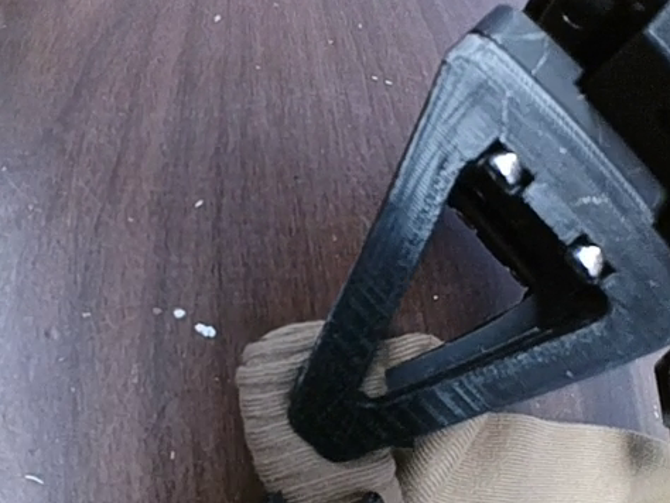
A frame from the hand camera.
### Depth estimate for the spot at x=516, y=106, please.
0.069 m

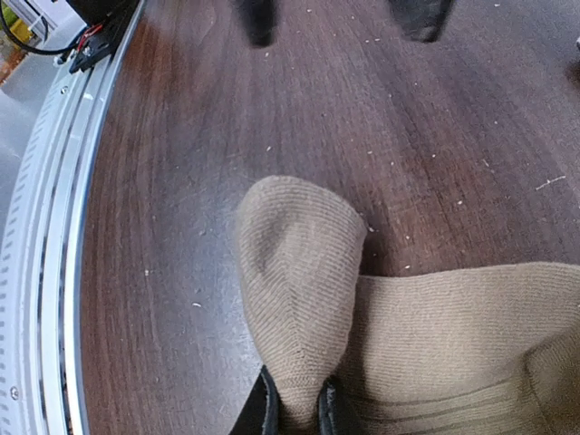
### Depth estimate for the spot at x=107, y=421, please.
0.110 m

